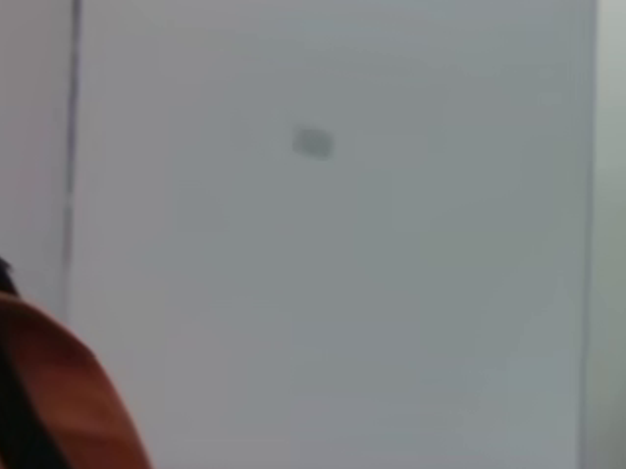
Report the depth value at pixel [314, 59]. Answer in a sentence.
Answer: From where the picture was taken, pixel [314, 59] is about 85.4 cm away.
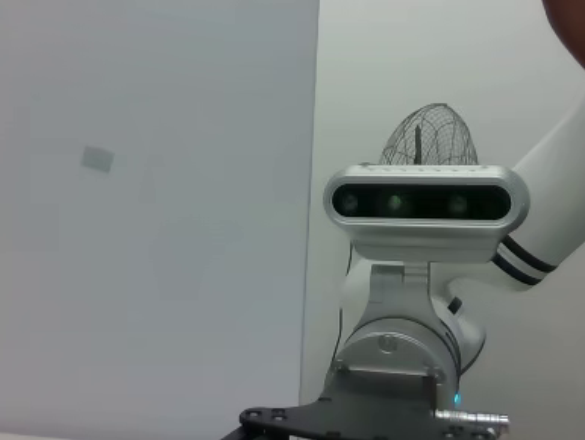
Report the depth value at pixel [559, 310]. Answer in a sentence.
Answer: From where the picture was taken, pixel [559, 310] is about 220.2 cm away.
